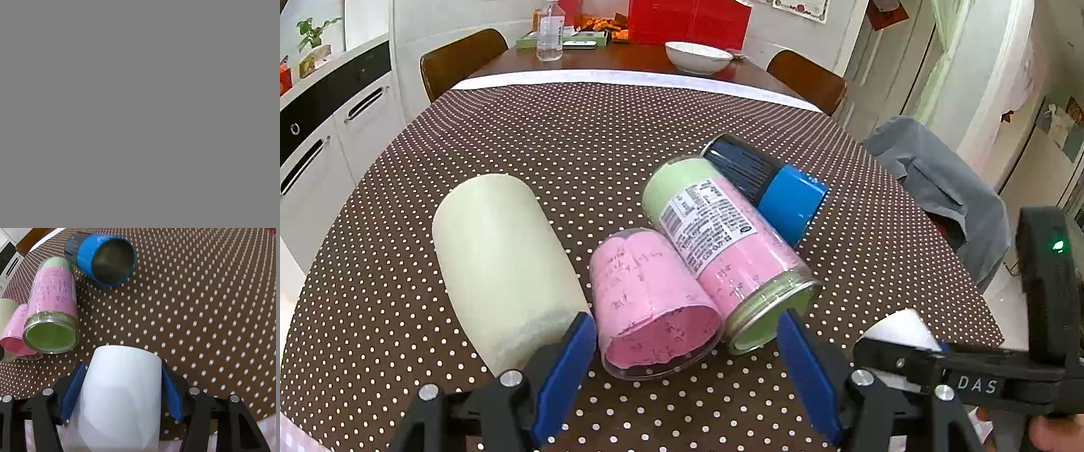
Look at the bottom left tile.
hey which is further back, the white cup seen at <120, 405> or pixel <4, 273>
pixel <4, 273>
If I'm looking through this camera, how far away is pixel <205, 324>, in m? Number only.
0.137
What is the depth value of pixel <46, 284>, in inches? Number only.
5.6
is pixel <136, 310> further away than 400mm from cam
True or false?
False
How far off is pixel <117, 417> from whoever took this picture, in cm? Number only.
7.5
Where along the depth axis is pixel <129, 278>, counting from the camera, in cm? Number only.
18.8
